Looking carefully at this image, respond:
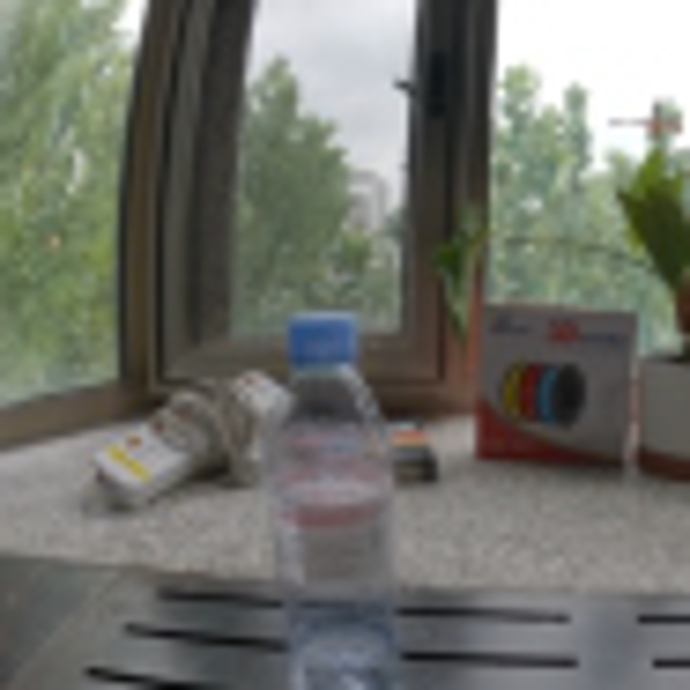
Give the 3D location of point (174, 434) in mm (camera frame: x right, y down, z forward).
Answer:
(-212, 98, 778)

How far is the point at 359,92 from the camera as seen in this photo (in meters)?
1.181

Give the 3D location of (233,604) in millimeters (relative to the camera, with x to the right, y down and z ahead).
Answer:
(-93, 193, 471)

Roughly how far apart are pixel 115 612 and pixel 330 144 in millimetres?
953

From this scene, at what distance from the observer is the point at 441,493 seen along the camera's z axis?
71.4cm

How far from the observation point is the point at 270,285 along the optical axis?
124.9 centimetres

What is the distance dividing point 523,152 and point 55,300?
2.987 ft

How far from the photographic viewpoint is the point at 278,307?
125.0 cm

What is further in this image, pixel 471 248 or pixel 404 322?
pixel 404 322

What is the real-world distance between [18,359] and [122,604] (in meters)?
0.822

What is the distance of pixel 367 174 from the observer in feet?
3.904

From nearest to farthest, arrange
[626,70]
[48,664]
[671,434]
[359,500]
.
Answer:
[359,500], [48,664], [671,434], [626,70]

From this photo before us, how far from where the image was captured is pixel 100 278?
4.105 ft

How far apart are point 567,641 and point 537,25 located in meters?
1.123

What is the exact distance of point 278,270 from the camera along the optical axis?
1244mm

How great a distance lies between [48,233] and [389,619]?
1111 mm

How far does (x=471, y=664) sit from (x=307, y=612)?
0.136 m

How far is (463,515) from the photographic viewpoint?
25.08 inches

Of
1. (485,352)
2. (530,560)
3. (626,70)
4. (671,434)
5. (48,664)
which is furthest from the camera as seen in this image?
(626,70)

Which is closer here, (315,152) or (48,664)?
(48,664)

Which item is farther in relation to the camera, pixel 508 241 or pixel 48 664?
pixel 508 241

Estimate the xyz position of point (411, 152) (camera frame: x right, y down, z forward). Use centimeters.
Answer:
(10.4, -35.7, 115.2)

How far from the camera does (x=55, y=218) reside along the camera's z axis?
116.4 centimetres
